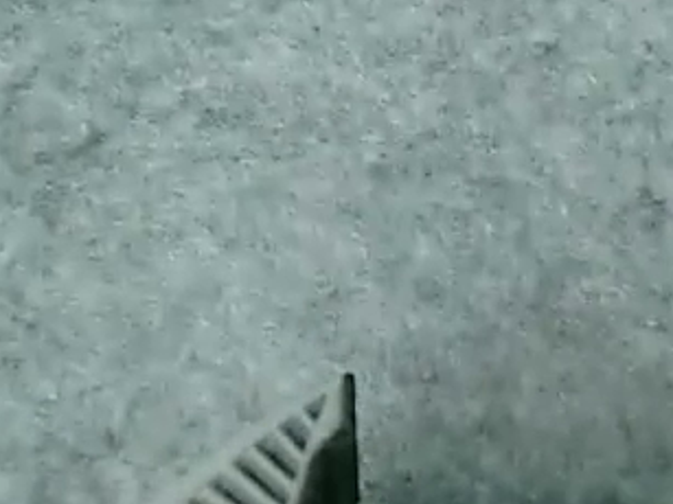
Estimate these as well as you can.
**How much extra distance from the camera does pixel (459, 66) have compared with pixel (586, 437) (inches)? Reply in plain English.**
The distance from the camera to pixel (459, 66) exceeds that to pixel (586, 437) by 1.8in.

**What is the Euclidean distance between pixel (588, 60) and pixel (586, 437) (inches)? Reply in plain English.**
Measured in 3D, the distance from pixel (588, 60) to pixel (586, 437) is 4.1in.

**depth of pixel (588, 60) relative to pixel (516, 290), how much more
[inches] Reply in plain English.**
The range offset of pixel (588, 60) beyond pixel (516, 290) is 1.6in.

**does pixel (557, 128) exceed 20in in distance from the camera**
no

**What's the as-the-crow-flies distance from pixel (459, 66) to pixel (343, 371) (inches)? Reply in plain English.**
In the real scene, pixel (459, 66) and pixel (343, 371) are separated by 3.5in, point to point.

